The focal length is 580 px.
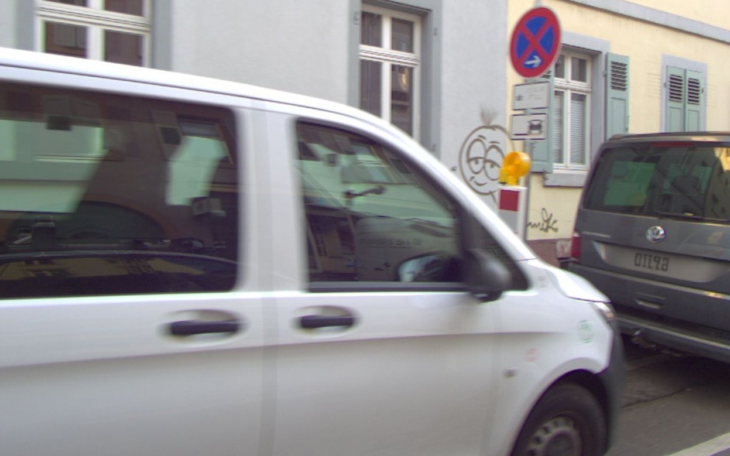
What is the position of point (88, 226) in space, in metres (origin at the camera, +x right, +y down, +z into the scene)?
(-0.74, 0.00, 1.50)

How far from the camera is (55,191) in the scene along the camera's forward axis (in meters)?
1.53

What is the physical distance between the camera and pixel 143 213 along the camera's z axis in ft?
5.30

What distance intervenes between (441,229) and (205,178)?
3.33 feet

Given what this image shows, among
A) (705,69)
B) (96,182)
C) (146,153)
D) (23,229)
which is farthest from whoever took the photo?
(705,69)

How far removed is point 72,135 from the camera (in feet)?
5.07

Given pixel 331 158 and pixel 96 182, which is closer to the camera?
pixel 96 182

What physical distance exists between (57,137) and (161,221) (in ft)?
1.19

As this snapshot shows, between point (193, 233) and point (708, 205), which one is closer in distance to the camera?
point (193, 233)

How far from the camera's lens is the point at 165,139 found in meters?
1.75

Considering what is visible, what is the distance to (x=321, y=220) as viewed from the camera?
1.90m

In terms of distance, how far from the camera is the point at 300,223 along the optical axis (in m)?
1.92

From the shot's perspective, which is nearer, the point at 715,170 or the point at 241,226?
the point at 241,226

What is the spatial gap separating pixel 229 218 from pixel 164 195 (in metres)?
0.21

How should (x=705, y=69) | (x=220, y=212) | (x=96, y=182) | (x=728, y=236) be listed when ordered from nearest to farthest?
(x=96, y=182) → (x=220, y=212) → (x=728, y=236) → (x=705, y=69)

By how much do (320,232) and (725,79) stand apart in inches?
446

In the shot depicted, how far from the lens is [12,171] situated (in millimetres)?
1435

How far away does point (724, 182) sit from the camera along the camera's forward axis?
4.35 metres

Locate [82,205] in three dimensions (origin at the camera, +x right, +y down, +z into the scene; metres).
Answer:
(-0.80, -0.06, 1.59)

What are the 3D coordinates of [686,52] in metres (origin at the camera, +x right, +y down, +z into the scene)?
(5.47, -2.88, 9.96)

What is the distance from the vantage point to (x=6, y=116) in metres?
1.54

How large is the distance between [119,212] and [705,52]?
11370mm

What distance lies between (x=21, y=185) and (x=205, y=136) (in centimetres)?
55
